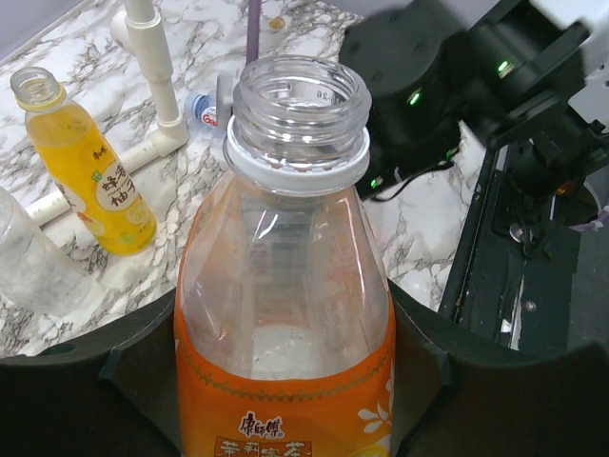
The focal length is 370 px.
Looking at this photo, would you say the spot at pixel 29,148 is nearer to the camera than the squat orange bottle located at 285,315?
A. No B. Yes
A
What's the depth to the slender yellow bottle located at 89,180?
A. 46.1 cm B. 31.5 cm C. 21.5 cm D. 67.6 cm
B
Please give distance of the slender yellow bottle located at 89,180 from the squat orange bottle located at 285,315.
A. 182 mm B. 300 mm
B
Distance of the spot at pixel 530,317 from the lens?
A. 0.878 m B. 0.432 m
B
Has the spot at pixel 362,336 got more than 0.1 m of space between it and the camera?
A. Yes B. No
B
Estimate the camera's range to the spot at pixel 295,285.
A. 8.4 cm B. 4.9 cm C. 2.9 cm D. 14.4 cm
A
